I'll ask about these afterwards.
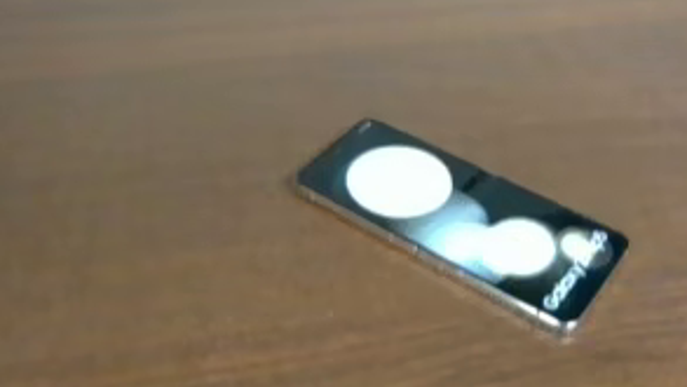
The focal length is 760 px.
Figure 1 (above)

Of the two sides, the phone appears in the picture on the right.
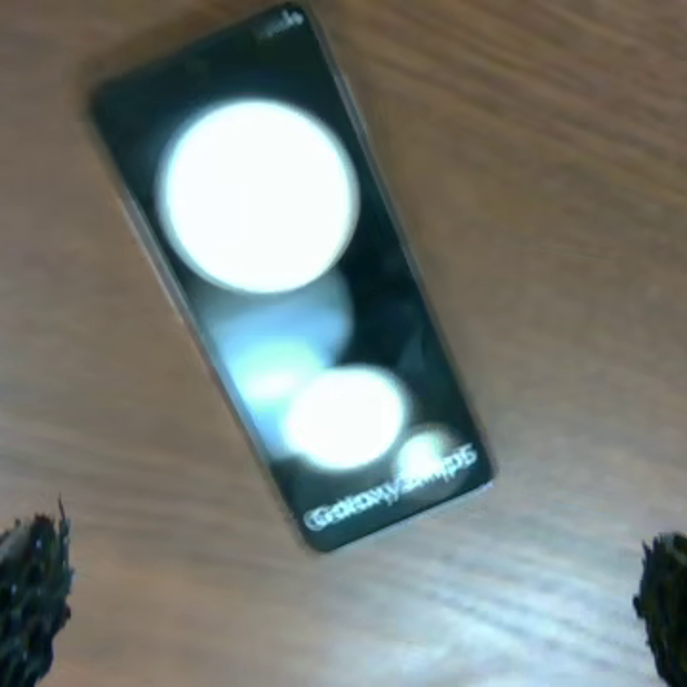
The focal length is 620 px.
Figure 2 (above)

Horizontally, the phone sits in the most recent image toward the left.
